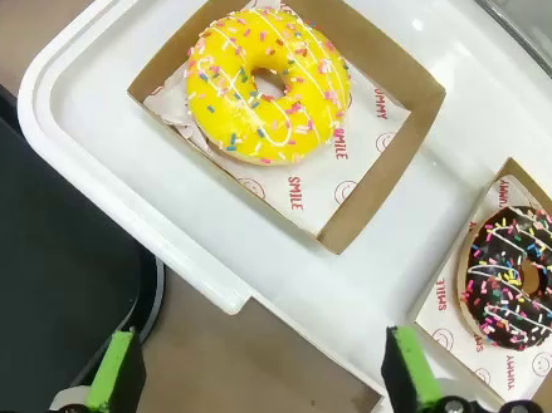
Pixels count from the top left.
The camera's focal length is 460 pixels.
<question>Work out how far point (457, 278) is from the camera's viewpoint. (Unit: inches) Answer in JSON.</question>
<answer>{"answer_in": 11}</answer>
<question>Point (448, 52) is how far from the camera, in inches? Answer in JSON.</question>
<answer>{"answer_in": 12}</answer>
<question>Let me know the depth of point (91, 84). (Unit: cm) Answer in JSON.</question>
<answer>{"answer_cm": 24}</answer>
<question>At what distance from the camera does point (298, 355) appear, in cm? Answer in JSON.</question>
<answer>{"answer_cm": 26}</answer>
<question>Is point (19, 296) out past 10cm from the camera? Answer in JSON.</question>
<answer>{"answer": true}</answer>
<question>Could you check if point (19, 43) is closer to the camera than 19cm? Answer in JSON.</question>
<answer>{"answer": false}</answer>
